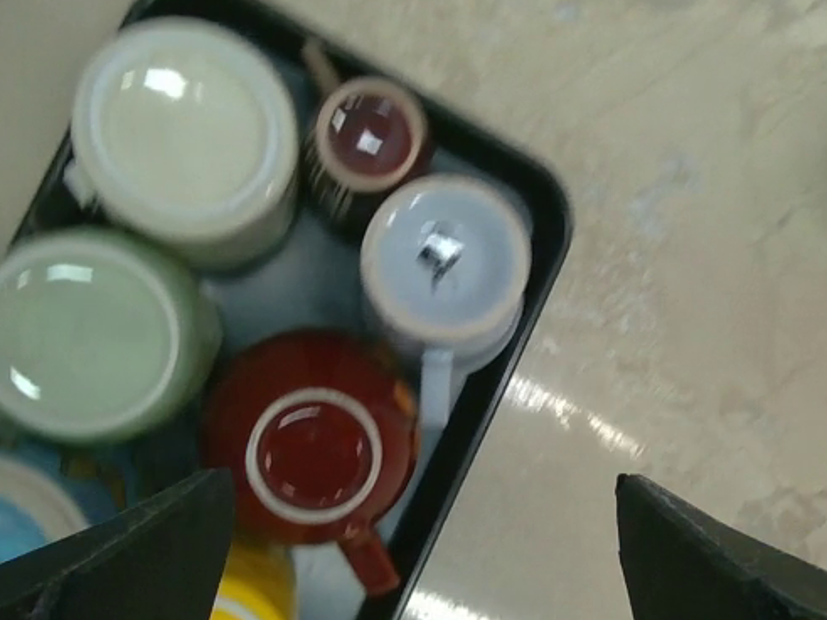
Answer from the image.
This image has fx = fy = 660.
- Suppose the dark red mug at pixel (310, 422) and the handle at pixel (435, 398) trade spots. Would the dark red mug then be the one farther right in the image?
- yes
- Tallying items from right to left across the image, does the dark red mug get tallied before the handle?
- no
